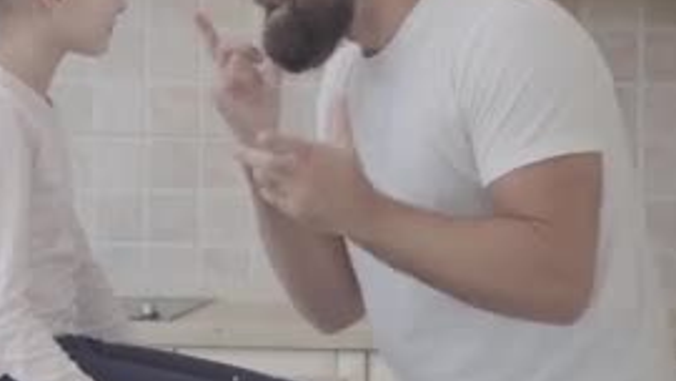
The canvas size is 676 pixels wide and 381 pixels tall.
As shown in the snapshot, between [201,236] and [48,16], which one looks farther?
[201,236]

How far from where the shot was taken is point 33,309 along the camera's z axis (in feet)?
6.89

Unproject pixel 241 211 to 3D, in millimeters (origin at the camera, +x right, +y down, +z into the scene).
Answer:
(-182, 40, 4149)

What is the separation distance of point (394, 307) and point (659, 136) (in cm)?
187

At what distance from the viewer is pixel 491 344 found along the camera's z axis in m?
2.23

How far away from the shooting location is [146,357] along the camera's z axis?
2213 millimetres

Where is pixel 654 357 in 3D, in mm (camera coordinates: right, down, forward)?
(318, 167, 2242)

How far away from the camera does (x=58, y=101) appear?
13.7ft

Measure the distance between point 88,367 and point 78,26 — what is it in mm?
372

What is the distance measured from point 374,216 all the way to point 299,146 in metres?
0.10

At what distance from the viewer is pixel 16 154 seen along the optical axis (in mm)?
2070

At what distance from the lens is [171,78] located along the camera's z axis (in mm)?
4156

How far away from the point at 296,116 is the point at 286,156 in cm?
211

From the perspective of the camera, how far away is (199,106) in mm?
4153

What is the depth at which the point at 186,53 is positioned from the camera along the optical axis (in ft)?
13.6

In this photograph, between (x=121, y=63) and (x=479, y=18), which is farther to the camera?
(x=121, y=63)

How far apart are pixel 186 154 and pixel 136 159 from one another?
97mm

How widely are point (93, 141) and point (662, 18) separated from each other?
42.8 inches

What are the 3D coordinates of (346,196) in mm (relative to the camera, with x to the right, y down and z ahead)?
(8, 6, 2021)

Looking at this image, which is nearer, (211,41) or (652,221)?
(211,41)

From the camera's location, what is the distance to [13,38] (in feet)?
7.29
